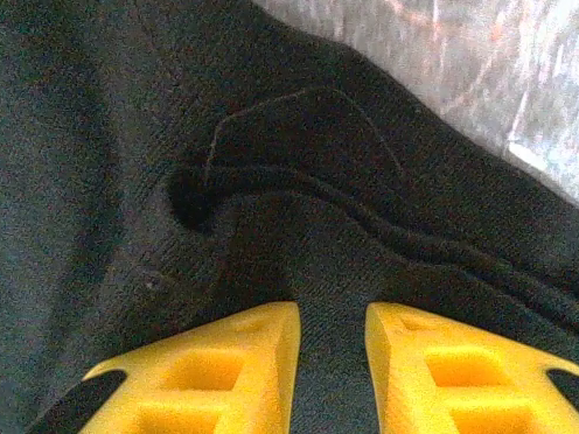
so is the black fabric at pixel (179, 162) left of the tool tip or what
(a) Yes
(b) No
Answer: a
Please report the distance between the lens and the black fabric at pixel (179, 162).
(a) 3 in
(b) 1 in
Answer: a
